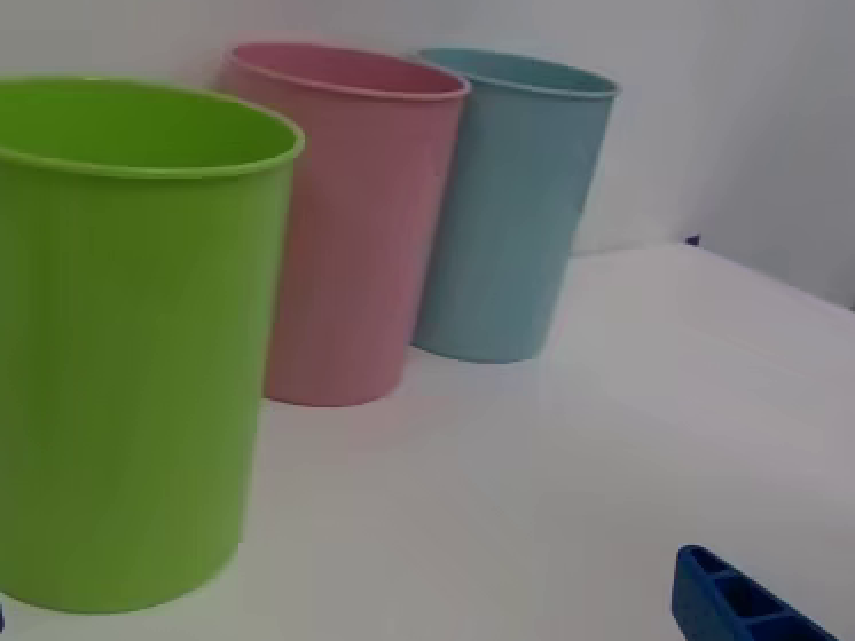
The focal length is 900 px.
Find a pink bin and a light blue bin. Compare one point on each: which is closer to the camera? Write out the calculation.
Pink bin: at (370, 181), depth ≈ 57.1 cm
Light blue bin: at (526, 156), depth ≈ 65.5 cm
Comparison: 57.1 < 65.5
Closer to the camera: pink bin
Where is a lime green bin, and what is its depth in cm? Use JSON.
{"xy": [108, 294], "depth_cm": 35.5}
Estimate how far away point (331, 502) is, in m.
0.544
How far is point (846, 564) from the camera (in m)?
0.540
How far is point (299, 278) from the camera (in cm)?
59.7
